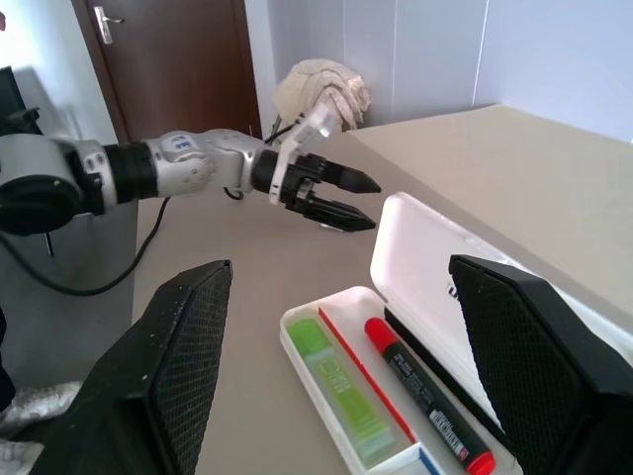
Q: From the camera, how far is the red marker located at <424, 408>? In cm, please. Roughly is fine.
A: 26 centimeters.
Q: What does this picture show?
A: It shows a robot arm reaching over a beige table toward an open white case with writing supplies in it.
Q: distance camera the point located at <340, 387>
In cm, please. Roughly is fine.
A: 27 centimeters.
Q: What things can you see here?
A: Robot arm, open white case, red-capped marker, green item, cloth, table, door
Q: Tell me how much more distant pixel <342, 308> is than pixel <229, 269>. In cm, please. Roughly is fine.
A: 25 centimeters.
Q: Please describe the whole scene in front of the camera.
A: An open white case holding a red-capped marker, a bright green item and some thin sticks lies on a beige table, between two black gripper fingers. Another robot arm with a black gripper reaches in from the left. Behind it are a crumpled cloth, a pale wall and a brown door.
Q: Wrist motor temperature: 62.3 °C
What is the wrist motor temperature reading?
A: 62.3 °C
